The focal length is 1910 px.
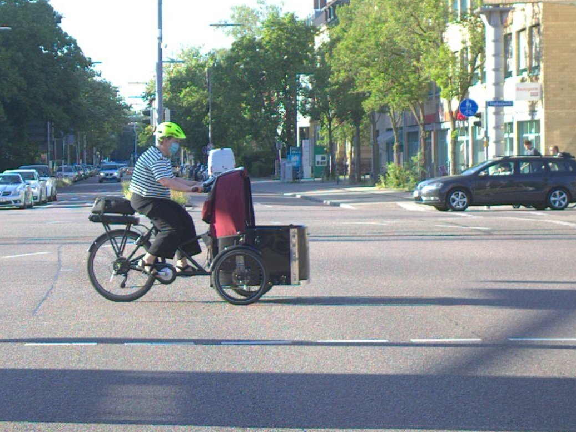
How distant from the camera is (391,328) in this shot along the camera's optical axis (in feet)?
49.0

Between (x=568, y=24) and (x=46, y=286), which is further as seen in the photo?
(x=568, y=24)

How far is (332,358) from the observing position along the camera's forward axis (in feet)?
43.1

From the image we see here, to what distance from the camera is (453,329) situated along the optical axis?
14882 millimetres

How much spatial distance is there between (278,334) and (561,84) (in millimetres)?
64159

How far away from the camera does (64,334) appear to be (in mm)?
14582

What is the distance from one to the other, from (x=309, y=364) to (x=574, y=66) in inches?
2596

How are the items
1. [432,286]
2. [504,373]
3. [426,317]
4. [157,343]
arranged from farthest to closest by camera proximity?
1. [432,286]
2. [426,317]
3. [157,343]
4. [504,373]

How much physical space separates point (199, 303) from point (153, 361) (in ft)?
13.4

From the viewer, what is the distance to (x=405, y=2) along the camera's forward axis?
77.9 metres

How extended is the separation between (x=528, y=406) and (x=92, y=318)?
603 centimetres

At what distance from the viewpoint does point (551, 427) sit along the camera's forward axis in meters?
10.2

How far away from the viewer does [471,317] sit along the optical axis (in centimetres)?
1572

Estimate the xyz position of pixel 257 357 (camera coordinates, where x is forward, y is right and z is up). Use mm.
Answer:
(13110, -213, -967)

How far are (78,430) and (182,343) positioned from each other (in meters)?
3.97

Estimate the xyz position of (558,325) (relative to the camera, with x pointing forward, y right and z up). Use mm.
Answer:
(15284, 2146, -865)

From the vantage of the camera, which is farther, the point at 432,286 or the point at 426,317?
the point at 432,286

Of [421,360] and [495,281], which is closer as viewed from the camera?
[421,360]

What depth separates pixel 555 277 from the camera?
2003 cm

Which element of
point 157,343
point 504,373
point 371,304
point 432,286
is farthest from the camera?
point 432,286

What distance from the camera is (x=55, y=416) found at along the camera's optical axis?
10478 millimetres

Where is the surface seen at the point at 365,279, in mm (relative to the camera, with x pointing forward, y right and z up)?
(19637, 796, -654)

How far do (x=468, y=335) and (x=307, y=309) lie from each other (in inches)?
95.7
